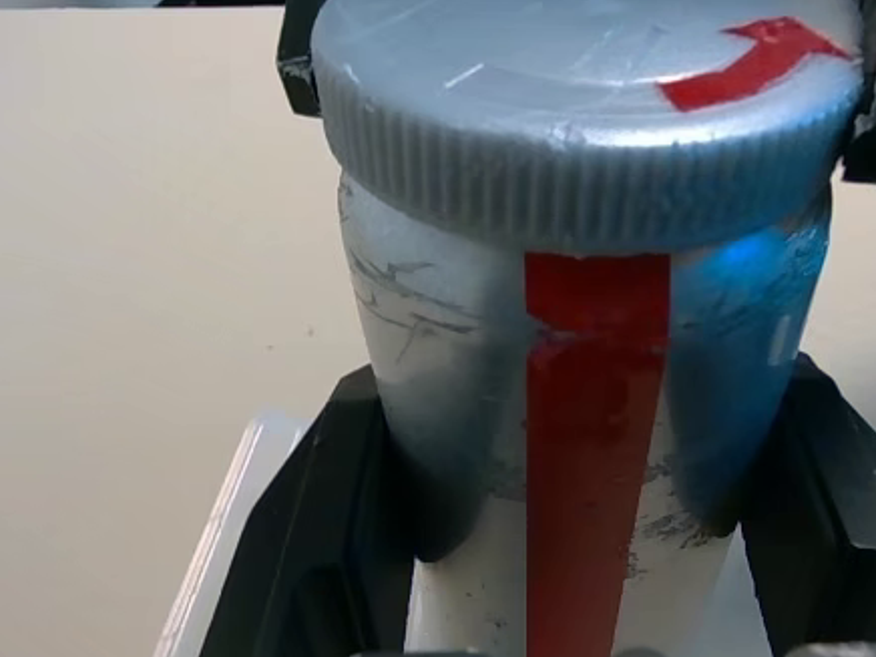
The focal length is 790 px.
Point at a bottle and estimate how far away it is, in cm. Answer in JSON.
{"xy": [603, 457], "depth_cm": 8.2}
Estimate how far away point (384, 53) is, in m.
0.072
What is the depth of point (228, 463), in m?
0.275
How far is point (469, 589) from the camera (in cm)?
10.4
